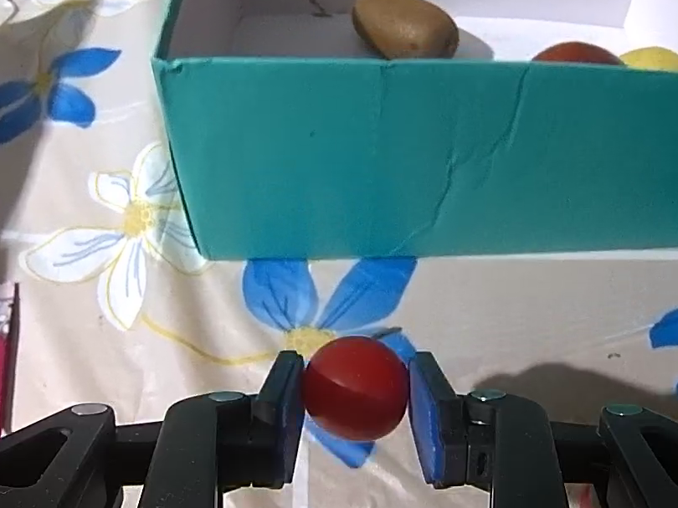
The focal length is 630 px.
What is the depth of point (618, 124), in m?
0.221
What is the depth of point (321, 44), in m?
0.387
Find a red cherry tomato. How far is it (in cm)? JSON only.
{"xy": [353, 387], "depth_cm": 13.3}
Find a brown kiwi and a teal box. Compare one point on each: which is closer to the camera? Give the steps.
Brown kiwi: at (403, 25), depth ≈ 34.9 cm
Teal box: at (432, 149), depth ≈ 22.9 cm
Depths: 22.9 < 34.9
Closer: teal box
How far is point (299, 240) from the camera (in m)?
0.269
